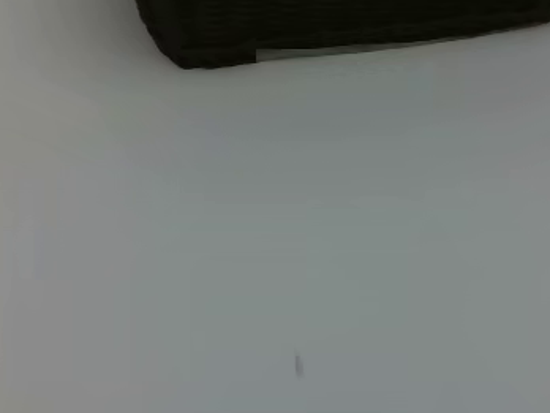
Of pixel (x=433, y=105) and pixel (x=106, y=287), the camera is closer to pixel (x=106, y=287).
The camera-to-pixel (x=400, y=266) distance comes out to 18 in.
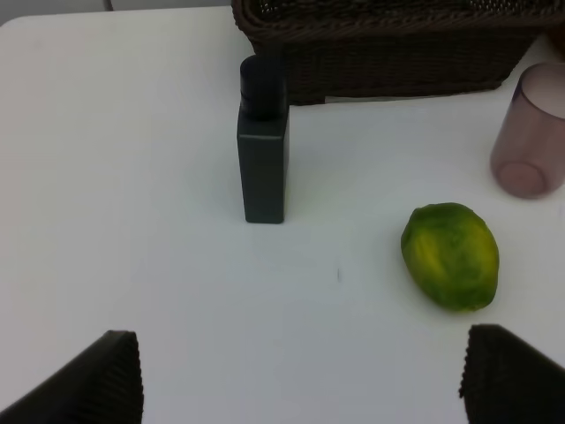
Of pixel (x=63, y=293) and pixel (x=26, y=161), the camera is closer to pixel (x=63, y=293).
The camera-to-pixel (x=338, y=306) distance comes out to 16 in.
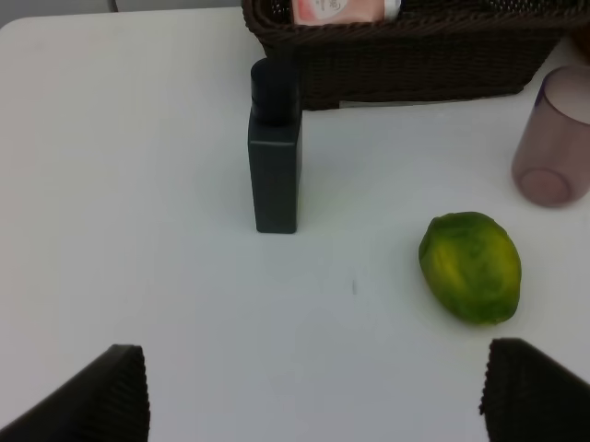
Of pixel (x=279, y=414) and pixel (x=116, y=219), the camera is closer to pixel (x=279, y=414).
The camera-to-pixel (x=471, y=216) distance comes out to 16 in.
